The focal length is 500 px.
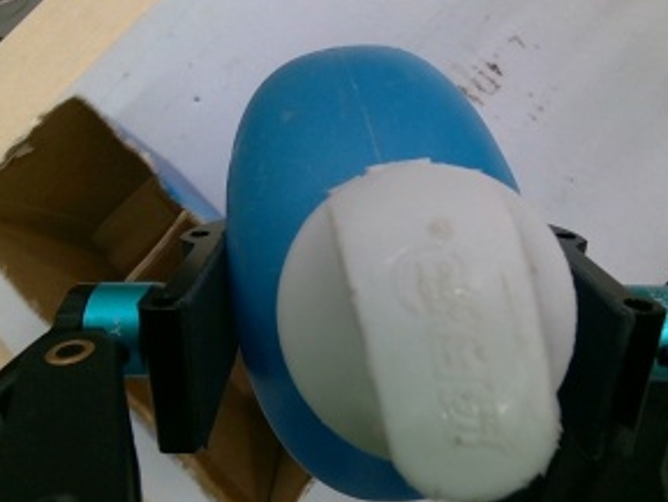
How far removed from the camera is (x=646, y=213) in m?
0.44

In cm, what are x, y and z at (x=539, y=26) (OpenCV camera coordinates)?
(18.5, -20.2, 44.8)

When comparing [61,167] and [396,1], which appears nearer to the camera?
[61,167]

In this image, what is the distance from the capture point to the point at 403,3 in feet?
1.48

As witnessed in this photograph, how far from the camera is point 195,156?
1.467ft

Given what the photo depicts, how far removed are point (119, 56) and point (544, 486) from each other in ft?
1.80

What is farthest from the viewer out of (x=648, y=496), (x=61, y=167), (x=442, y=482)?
(x=648, y=496)

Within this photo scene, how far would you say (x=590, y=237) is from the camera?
1.441ft

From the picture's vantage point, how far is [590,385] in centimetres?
8.6

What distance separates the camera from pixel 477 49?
448 millimetres

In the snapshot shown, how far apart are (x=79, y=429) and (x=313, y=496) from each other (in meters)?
0.42

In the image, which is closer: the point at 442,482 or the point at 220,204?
the point at 442,482

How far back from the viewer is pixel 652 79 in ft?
1.46

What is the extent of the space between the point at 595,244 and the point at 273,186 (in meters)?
0.43

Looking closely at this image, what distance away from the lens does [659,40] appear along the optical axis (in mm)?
446

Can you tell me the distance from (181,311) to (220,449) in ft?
0.87

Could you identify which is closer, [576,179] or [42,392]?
[42,392]

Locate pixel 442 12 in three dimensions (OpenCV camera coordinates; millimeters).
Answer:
(98, -215, 450)

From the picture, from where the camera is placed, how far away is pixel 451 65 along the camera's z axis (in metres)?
0.45

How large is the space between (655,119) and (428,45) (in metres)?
0.21

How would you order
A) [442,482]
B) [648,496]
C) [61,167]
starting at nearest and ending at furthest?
[442,482] < [61,167] < [648,496]

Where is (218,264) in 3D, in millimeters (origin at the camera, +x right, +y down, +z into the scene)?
(-21, 3, 93)

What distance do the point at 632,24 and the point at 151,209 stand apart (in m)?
0.46
